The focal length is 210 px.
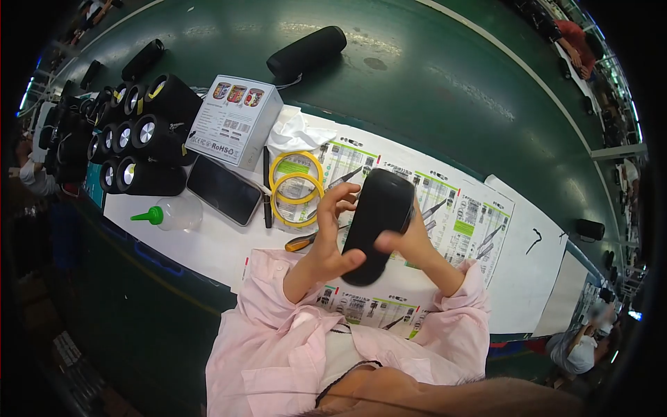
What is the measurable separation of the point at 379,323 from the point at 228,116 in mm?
469

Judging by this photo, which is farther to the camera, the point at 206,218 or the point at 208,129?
the point at 206,218

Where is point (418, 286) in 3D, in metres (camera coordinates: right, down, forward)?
(0.178, 0.147, 0.384)

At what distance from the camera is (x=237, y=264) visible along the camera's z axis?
37.4 centimetres

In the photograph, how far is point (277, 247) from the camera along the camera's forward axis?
370 mm

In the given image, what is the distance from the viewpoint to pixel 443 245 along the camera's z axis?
0.38 meters

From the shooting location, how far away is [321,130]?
0.36 m

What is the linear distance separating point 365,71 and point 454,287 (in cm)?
44.5

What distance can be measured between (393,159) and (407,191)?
146 mm

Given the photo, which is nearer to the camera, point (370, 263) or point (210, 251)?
point (370, 263)

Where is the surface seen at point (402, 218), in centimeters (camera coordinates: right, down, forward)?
(8.7, 0.6, 24.3)

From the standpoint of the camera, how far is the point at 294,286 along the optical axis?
30.1 cm

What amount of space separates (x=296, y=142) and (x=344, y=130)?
0.09 metres

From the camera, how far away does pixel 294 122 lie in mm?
350

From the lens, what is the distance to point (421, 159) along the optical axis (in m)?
0.36

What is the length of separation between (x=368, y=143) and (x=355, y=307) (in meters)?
0.31

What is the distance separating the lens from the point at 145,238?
14.11 inches

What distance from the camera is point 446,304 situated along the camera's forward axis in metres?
0.32

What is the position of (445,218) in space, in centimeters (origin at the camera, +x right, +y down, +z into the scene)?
(22.6, 1.0, 37.4)

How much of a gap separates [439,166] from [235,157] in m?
0.36
